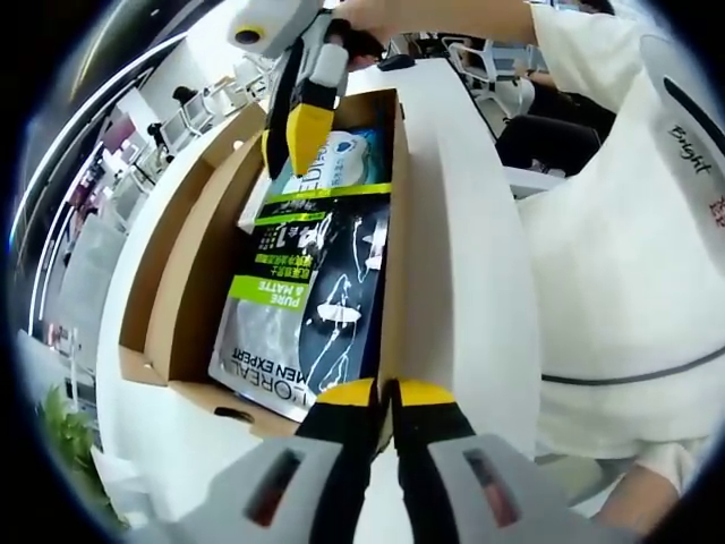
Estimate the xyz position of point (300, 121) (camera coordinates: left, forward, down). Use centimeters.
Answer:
(4.0, 10.8, -8.5)

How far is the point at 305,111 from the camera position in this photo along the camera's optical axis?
10.7 centimetres

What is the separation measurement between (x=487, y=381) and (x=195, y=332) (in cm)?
22.8

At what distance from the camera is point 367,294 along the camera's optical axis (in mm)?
132

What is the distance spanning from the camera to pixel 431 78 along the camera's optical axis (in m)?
0.347

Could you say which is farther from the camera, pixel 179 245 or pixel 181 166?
pixel 181 166

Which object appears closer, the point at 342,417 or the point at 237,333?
the point at 342,417

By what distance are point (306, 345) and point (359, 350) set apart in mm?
32

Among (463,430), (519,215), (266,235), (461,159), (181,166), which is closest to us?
(463,430)

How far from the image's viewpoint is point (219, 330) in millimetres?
151

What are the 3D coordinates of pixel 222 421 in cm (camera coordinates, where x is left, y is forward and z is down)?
(16.2, 18.3, 15.6)

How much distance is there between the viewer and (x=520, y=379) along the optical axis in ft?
0.476

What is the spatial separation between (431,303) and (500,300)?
0.057 m

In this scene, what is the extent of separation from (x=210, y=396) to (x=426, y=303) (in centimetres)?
17.6

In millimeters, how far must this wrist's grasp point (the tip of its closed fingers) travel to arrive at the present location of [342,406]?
42

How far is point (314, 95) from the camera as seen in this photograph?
0.105 meters

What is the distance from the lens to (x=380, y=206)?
154 mm

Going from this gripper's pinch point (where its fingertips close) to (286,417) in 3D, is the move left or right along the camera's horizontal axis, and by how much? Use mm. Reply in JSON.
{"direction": "left", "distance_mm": 49}

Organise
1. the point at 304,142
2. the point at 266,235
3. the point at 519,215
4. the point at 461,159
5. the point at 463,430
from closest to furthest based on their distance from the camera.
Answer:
the point at 463,430
the point at 304,142
the point at 266,235
the point at 519,215
the point at 461,159

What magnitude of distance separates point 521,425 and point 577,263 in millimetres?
137

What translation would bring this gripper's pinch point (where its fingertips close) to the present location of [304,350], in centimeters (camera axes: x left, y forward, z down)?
(3.7, 0.4, -0.8)

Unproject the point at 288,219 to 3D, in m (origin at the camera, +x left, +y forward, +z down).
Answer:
(0.066, 0.173, -0.044)

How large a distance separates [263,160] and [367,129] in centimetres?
12.0

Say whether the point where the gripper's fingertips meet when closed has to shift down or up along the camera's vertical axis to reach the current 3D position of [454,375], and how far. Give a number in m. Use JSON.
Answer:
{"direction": "down", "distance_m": 0.024}

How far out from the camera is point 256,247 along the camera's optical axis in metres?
0.171

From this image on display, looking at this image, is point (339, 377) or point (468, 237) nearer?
point (339, 377)

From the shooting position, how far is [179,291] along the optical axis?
145 mm
